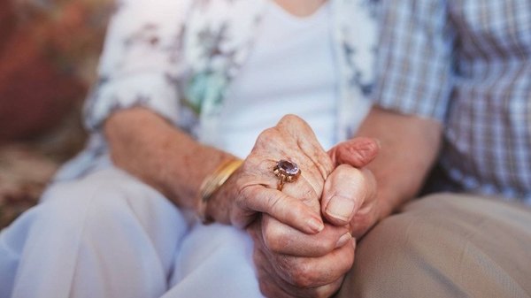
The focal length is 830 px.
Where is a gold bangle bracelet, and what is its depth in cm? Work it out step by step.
Location: (214, 186)
Edge pixels: (197, 216), (231, 159)
Span in pixels = √((231 - 197)² + (216 - 159)²) = 66 px
True span ≈ 4.8 cm
Depth = focal length × true span / span in pixels = 830 × 4.8 / 66 = 60.4 cm
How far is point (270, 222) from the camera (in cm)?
51.9
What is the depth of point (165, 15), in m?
0.696
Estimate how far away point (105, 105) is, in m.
0.699
